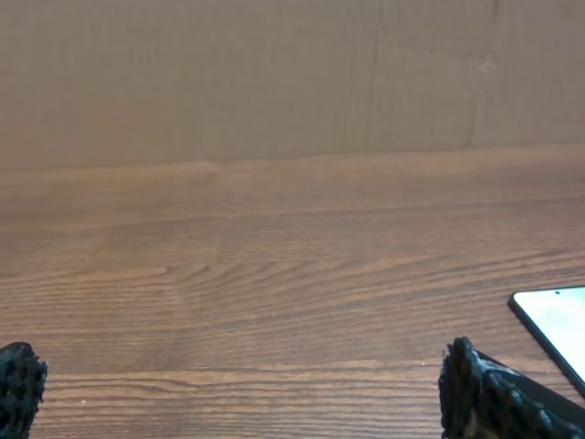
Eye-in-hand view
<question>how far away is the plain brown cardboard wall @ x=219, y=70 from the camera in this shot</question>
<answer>559 millimetres</answer>
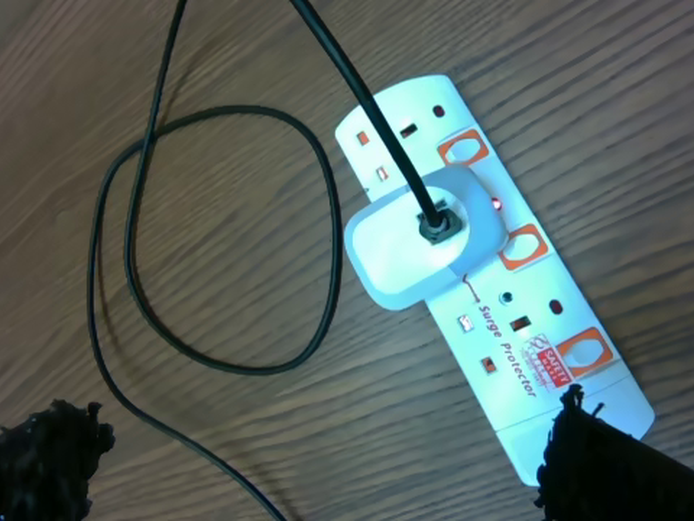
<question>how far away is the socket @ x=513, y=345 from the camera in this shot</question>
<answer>223 millimetres</answer>
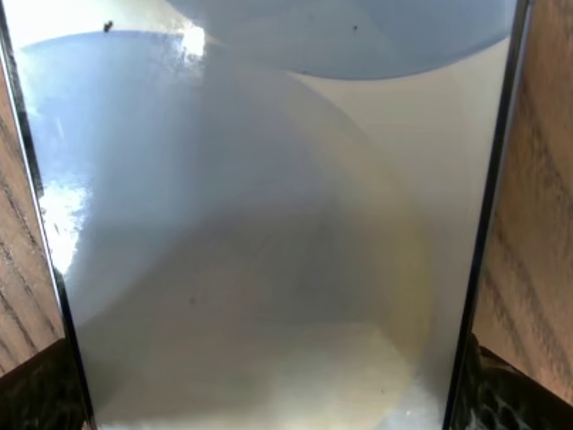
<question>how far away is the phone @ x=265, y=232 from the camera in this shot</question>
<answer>72 millimetres</answer>
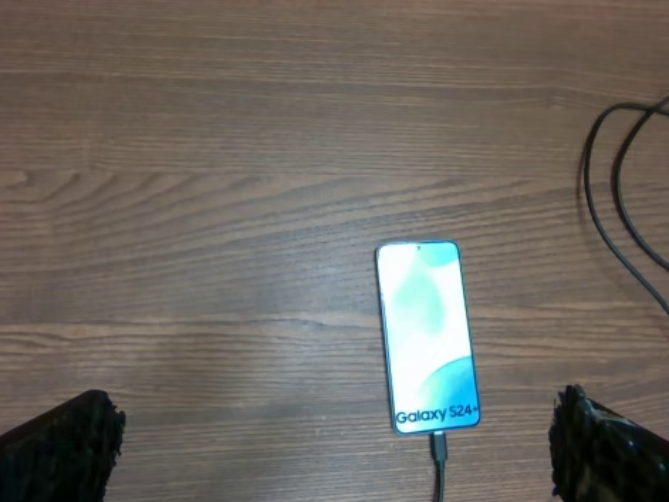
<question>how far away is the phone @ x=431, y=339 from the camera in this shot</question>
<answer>387 millimetres</answer>
